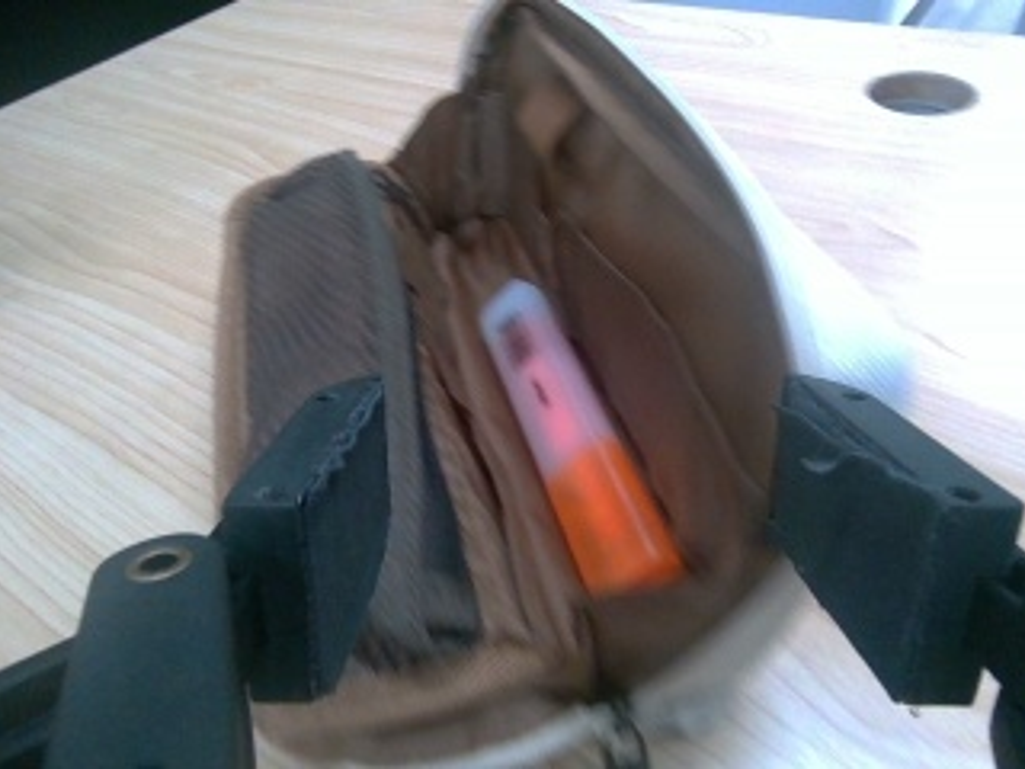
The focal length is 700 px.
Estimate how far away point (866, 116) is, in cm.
34.1
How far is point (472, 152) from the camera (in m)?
0.27
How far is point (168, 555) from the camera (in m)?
0.07
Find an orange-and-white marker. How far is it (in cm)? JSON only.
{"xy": [571, 440], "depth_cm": 19.6}
